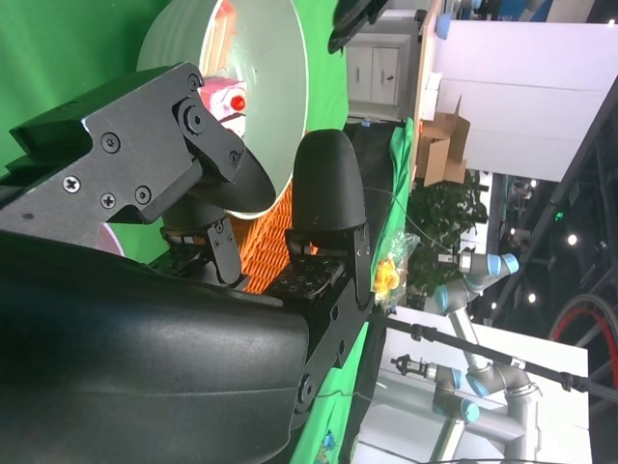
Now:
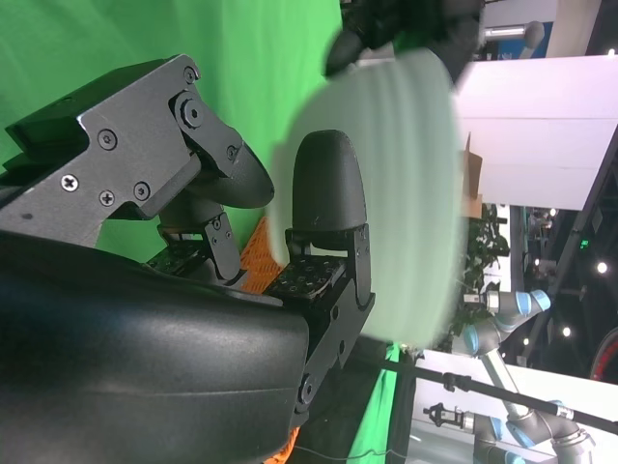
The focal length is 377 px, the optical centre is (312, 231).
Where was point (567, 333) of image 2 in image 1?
[532, 300]
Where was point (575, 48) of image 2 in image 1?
[576, 14]
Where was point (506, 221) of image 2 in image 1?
[487, 189]
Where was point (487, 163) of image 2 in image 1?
[474, 129]
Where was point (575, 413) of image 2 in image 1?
[527, 364]
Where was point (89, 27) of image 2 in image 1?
out of view
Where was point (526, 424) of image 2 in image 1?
[484, 376]
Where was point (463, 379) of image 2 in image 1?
[429, 330]
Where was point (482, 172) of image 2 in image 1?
[469, 137]
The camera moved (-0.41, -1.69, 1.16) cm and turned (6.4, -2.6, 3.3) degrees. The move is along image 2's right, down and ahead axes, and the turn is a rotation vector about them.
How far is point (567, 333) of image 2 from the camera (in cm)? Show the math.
Same point in image 1: (532, 300)
Lens distortion: small
With the camera's turn undone = (532, 300) rotated by (-6.4, 2.6, -3.3) degrees = (567, 333)
Parallax in x = 567 - 567 = 0 px, too small to triangulate
Depth: about 489.9 cm
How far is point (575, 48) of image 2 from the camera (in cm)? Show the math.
Same point in image 1: (576, 14)
Lens distortion: small
With the camera's turn undone = (576, 14) rotated by (-6.4, 2.6, -3.3) degrees = (574, 47)
Parallax in x = 574 - 575 = -1 px, too small to triangulate
Depth: about 408.3 cm
